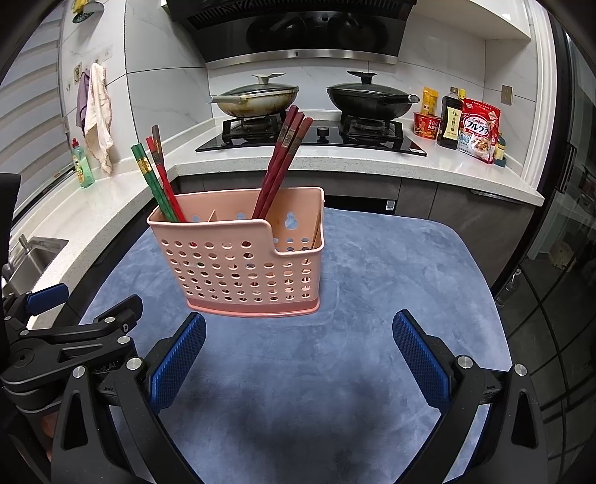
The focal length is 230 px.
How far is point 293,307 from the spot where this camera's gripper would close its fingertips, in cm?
15.8

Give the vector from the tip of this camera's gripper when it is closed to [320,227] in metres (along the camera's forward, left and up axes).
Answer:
(0.118, -0.022, 0.061)

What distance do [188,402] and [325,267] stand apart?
26.7cm

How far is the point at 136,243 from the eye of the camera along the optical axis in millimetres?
408

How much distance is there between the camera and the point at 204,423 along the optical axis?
0.178 metres

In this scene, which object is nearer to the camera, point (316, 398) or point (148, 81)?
point (316, 398)

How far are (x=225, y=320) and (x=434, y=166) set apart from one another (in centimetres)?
63.2

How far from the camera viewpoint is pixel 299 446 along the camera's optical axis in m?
0.165

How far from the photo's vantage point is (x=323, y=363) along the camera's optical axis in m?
0.237

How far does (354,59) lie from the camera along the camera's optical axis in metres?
0.765

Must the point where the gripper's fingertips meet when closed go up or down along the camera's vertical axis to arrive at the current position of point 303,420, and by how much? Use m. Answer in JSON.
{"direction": "down", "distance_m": 0.136}

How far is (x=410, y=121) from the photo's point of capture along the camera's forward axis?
92.7 centimetres

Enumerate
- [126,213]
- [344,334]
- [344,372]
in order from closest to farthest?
[344,372] < [344,334] < [126,213]

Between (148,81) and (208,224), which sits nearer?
(208,224)

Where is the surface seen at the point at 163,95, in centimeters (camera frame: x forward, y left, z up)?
(60.9, 51.3, 58.6)

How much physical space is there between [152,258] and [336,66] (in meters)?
1.066

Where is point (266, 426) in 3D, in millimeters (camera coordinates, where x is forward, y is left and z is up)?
(182, 34, -178)

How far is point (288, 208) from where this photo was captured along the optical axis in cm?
25.5

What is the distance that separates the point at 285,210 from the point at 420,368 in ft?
0.703

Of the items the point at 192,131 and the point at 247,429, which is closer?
the point at 247,429

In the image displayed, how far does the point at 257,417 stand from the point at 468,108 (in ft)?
3.697

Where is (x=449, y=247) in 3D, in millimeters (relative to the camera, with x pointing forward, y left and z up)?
(379, -289, 6)

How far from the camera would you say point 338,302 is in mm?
302

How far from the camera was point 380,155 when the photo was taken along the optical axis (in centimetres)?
58.9

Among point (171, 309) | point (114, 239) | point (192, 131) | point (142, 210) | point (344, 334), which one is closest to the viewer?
point (344, 334)

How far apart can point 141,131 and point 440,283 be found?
35.78 inches

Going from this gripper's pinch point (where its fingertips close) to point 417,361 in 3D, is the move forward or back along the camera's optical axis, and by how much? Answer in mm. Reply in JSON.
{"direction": "back", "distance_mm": 50}
